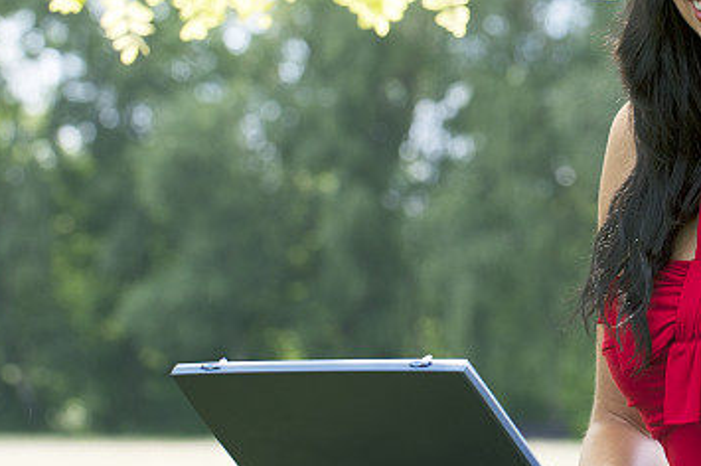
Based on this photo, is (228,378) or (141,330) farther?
(141,330)

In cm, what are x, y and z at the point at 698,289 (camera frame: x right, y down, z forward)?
(52, 8, 243)

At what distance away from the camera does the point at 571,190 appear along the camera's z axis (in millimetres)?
21966

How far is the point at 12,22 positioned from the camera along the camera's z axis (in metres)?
26.7

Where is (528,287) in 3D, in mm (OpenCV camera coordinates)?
(2326, 712, 21509)

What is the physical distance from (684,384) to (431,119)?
22537 millimetres

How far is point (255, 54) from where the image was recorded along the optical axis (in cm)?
2566

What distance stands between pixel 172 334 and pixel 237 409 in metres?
23.2

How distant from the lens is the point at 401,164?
82.3 feet

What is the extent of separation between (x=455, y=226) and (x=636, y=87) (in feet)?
63.3

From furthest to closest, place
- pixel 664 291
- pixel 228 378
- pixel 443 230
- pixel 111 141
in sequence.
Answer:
pixel 111 141, pixel 443 230, pixel 664 291, pixel 228 378

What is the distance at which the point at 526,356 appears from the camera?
21.7 m

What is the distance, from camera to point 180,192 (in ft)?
82.0

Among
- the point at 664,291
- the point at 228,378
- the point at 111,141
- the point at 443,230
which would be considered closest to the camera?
the point at 228,378

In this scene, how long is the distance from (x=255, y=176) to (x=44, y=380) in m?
5.26

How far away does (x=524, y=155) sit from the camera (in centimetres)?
2170

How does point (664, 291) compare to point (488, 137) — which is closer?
point (664, 291)

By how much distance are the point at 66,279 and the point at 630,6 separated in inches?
1047

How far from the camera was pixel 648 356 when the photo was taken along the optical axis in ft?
8.11

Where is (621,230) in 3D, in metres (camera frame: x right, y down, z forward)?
(0.44, 0.00, 2.64)

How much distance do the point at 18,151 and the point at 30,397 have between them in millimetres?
4049

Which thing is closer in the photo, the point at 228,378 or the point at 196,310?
the point at 228,378

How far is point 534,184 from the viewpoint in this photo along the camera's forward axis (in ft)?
71.2
